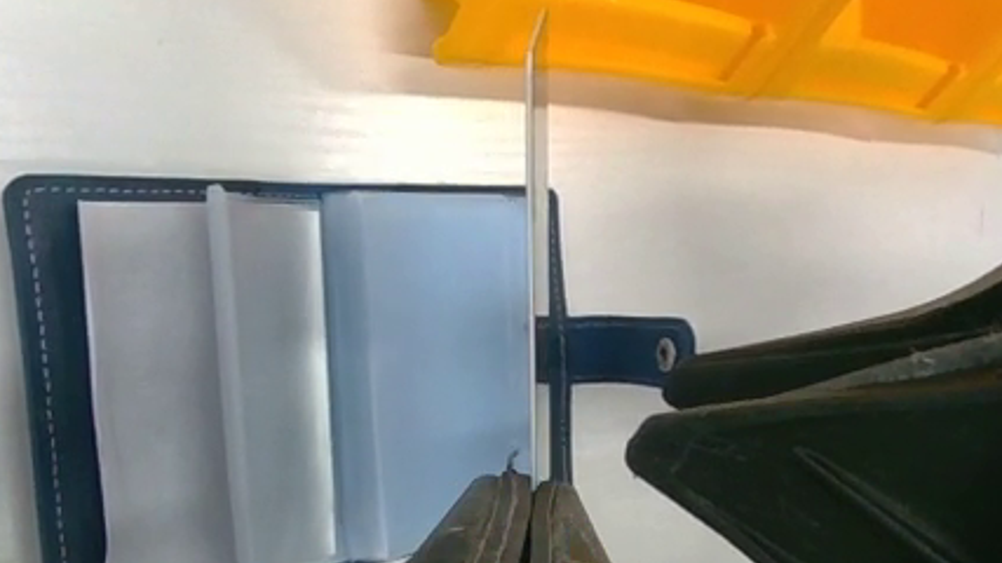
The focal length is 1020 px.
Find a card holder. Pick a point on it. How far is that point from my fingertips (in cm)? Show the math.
Where the fingertips would meet: at (532, 498), depth ≈ 14.9 cm
Card holder: at (285, 336), depth ≈ 25.9 cm
Forward = object depth − fingertip depth = 25.9 − 14.9 = 11.0 cm
Right of the fingertips ≈ -6.6 cm
Down from the fingertips ≈ -2.9 cm
Distance = √(forward² + right² + down²) = √(11.0² + (-6.6)² + (-2.9)²) = 13.2 cm
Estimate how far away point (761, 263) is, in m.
0.39
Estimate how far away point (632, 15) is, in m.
0.28
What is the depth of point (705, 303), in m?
0.37
